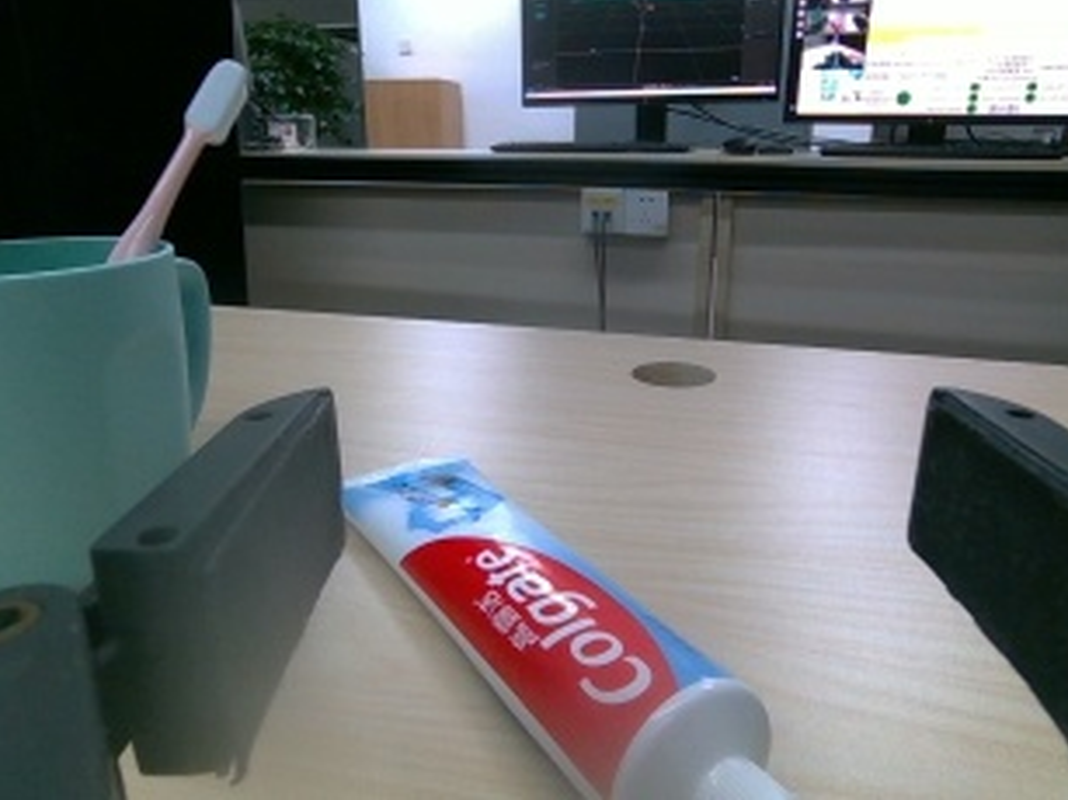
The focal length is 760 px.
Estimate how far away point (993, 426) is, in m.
0.076
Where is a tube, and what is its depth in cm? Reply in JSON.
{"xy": [540, 620], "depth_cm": 16.9}
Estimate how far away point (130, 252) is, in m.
0.257
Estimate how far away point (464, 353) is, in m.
0.486
